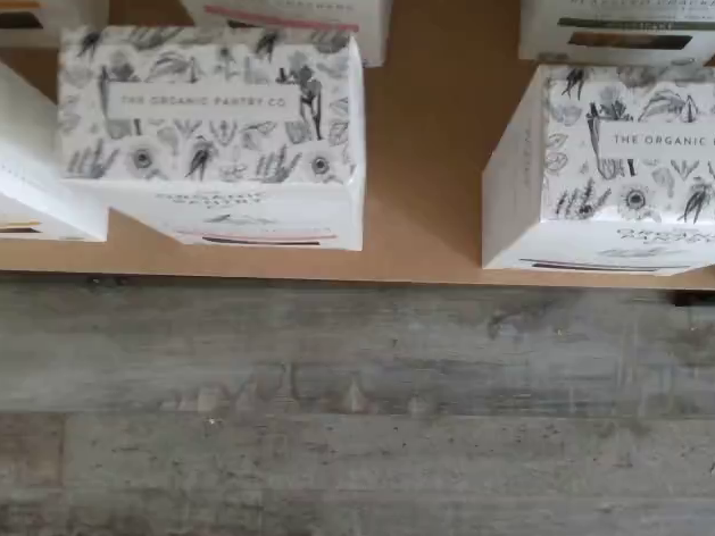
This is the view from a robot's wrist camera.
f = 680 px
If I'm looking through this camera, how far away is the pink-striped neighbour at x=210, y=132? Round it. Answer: approximately 28cm
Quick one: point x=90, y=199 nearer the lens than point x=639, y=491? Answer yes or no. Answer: yes
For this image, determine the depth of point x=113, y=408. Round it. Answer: approximately 51cm
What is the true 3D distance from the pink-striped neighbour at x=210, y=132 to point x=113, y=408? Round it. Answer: approximately 31cm
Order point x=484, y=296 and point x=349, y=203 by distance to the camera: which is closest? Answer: point x=349, y=203
